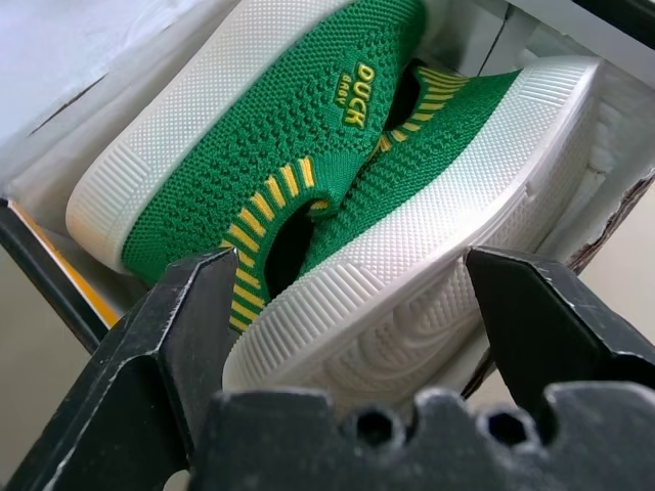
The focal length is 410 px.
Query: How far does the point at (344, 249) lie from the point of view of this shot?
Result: 0.103 meters
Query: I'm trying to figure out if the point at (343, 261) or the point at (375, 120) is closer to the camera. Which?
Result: the point at (343, 261)
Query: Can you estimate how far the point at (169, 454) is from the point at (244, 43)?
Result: 0.107 meters
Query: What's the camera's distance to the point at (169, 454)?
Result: 0.064 meters
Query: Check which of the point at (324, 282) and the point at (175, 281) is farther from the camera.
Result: the point at (324, 282)
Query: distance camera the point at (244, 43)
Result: 0.117 meters
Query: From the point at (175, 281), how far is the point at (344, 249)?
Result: 0.045 meters
